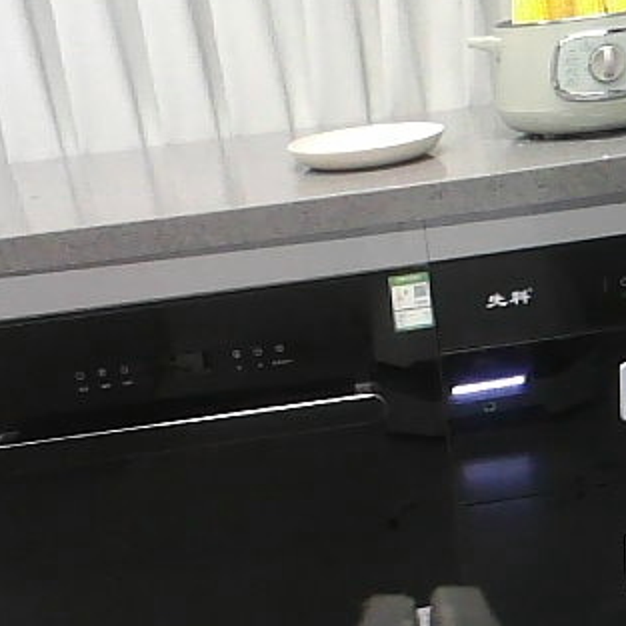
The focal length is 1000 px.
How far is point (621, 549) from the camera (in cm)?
128.0
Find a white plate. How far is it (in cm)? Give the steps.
Position in the image: (359, 153)
Endpoints: (297, 156), (438, 136)
Size in pixels = √((438 - 297)² + (156 - 136)²) = 142 px
Actual size ≈ 16.7 cm
Depth = focal length · actual size / size in pixels = 1000 · 16.7 / 142 = 117.6 cm
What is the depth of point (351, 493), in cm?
120.8
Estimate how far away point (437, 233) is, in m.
1.093
